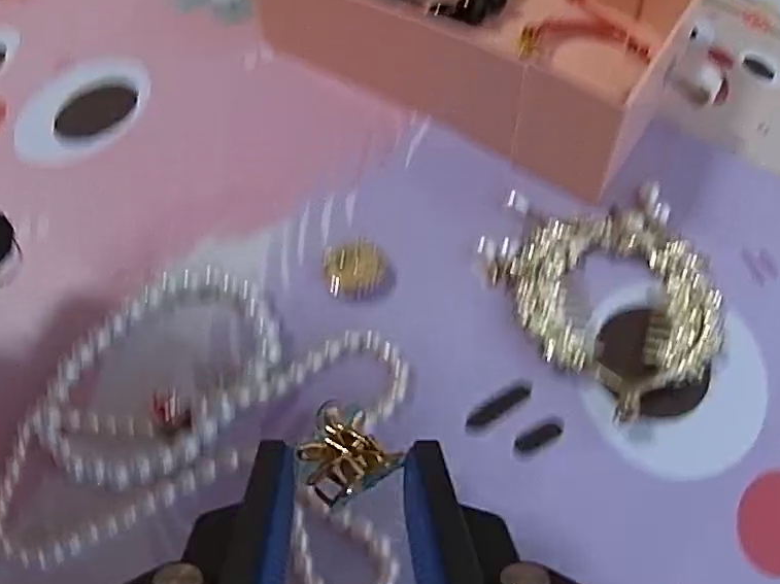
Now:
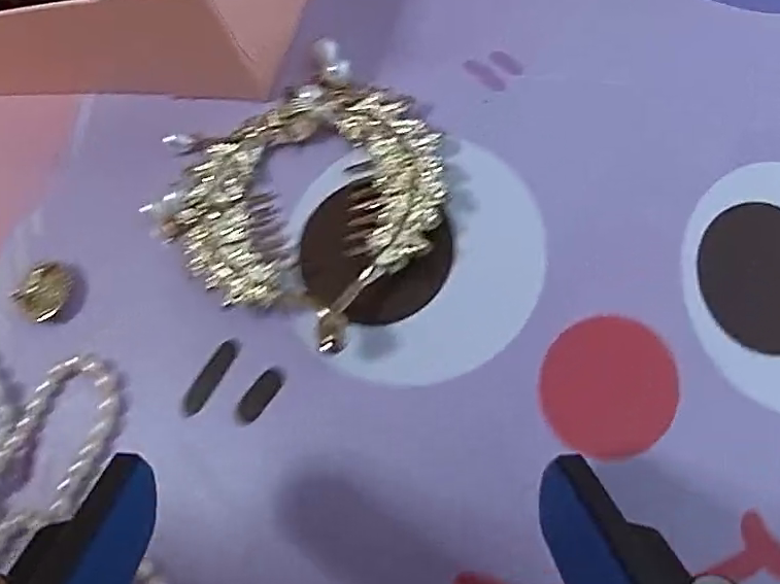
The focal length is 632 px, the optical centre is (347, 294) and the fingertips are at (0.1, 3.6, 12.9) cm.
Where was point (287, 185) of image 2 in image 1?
[597, 282]
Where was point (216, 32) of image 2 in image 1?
[603, 142]
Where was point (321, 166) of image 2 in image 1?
[628, 280]
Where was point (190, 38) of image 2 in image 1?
[566, 130]
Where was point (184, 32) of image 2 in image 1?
[566, 124]
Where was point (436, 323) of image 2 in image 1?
[682, 433]
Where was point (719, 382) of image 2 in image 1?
out of view
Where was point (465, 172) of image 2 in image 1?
[727, 332]
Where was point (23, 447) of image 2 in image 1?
[282, 391]
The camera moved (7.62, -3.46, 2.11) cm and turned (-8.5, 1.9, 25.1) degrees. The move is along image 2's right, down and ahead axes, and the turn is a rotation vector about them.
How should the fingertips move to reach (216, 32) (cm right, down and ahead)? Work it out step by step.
Same point in image 1: (603, 142)
Lens distortion: too large to triangulate
Estimated depth ~ 15.3 cm
Right of the camera ~ -3.4 cm
Down from the camera ~ -6.9 cm
Offset = (right, down, depth) - fingertips = (-3.4, -6.9, 15.3) - (0.1, 3.6, 12.9) = (-3.5, -10.5, 2.4) cm
Between the fingers? no
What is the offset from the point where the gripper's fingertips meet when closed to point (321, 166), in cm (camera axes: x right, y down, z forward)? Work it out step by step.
Same point in image 1: (628, 280)
Lens distortion: too large to triangulate
Estimated depth ~ 17.0 cm
Right of the camera = (x - centre x) * depth / focal length = (321 - 347) * 17.0 / 632 = -0.7 cm
Down from the camera = (y - centre y) * depth / focal length = (166 - 294) * 17.0 / 632 = -3.4 cm
Offset = (right, down, depth) - fingertips = (-0.7, -3.4, 17.0) - (0.1, 3.6, 12.9) = (-0.8, -7.0, 4.1) cm
Between the fingers? no
